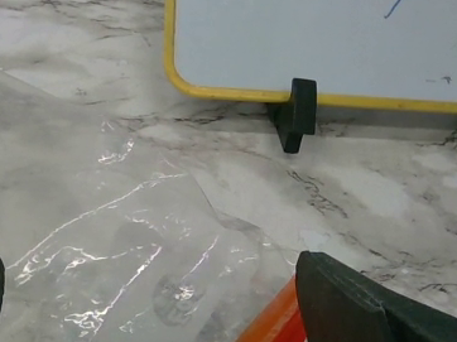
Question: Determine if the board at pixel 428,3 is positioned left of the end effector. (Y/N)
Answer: N

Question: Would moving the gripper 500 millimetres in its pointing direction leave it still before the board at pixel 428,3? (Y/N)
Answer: N

